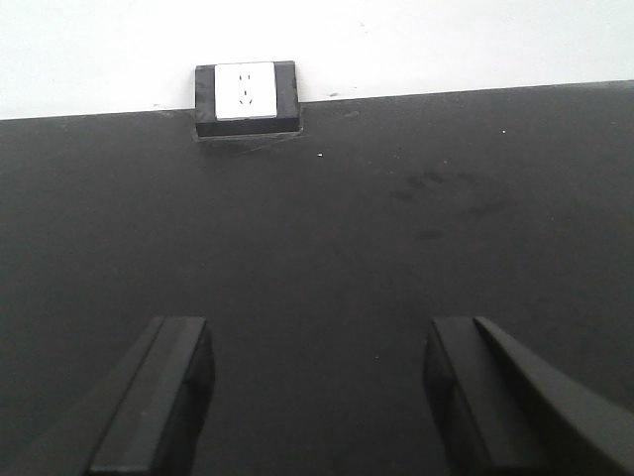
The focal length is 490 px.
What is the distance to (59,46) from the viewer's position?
0.68m

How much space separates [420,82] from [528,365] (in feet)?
2.38

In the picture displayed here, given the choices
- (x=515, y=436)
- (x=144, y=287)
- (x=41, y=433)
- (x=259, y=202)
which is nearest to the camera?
(x=515, y=436)

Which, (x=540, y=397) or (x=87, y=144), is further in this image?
(x=87, y=144)

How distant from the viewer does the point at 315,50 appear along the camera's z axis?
716 millimetres

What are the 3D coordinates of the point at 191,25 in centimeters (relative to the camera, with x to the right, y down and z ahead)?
(-17.2, -27.2, 68.0)

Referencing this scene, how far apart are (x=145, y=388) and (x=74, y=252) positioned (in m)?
0.49

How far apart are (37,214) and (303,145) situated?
0.34m

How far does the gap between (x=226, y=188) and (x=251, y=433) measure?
314 mm

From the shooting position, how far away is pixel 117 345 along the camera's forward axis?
17.09 inches

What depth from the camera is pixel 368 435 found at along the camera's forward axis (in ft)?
1.20

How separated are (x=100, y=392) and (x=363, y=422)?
0.32 m

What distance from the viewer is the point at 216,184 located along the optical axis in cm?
61.2

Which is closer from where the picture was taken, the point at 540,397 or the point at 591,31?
the point at 540,397

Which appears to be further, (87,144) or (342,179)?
(87,144)

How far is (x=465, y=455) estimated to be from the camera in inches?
3.43

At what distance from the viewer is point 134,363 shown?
98 mm

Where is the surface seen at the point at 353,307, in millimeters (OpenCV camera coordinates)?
(34, 80, 457)

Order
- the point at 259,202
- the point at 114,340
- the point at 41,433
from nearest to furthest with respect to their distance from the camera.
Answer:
the point at 41,433
the point at 114,340
the point at 259,202

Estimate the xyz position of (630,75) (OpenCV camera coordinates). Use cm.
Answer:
(49.8, -23.3, 78.2)

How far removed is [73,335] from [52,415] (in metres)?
0.08

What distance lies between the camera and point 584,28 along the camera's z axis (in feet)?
2.39

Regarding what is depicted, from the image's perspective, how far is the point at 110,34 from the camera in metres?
0.68
